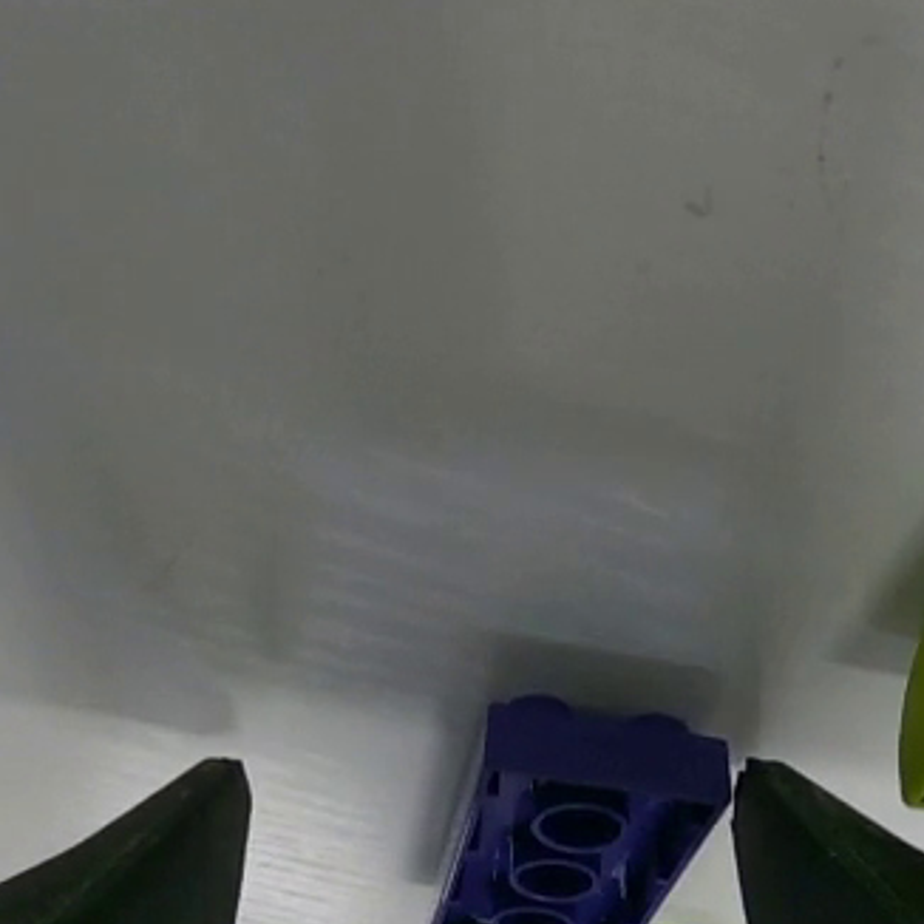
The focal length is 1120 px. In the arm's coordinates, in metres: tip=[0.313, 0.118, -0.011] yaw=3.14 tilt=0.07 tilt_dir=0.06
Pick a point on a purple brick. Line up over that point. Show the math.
Purple brick: pixel (590, 809)
Going straight down, the gripper lands at: (487, 774)
Gap right in the picture ≈ 0.014 m
Gap up in the picture ≈ 0.000 m
Picture right, in the arm's axes = (cos(yaw), sin(yaw)) = (cos(3.14), sin(3.14)) = (-1.000, 0.002)
Picture up, in the arm's axes = (-sin(yaw), cos(yaw)) = (-0.002, -1.000)
Move = gap right × picture right + gap up × picture up = 0.014 × (-1.000, 0.002) + 0.000 × (-0.002, -1.000) = (-0.014, 0.000) m
Target = tip + move = (0.313, 0.118) + (-0.014, 0.000) = (0.299, 0.118) m
Length of the move = √((-0.014)² + 0.000²) = 0.014 m
Lined up before moving (within 0.02 m)? 0.014 < 0.02, so yes
